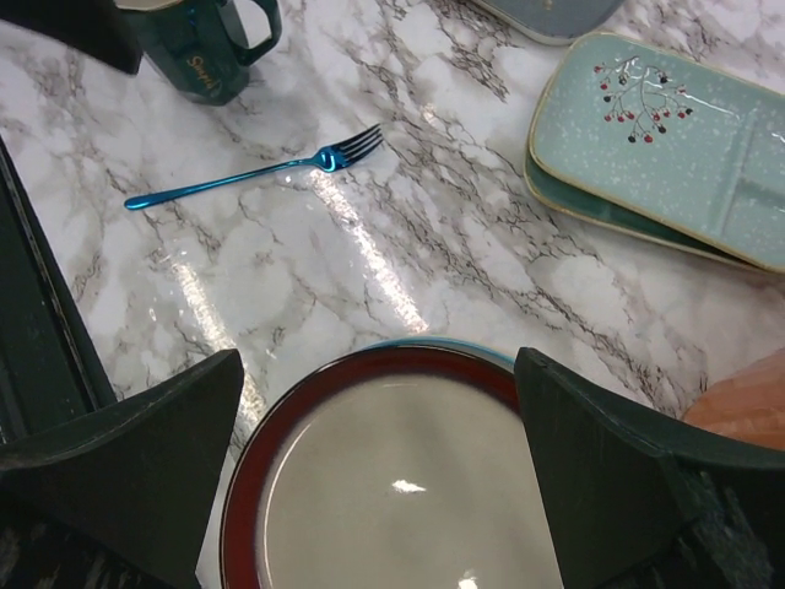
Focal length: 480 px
The side-to-side move that centers the gripper on the dark mug is 13 centimeters left.
Depth-wise, along the approach, the dark mug lies in front of the fingers by 27 centimeters.
The distance separating the plate at pixel <385, 477> from the fingertips is 14 centimeters.
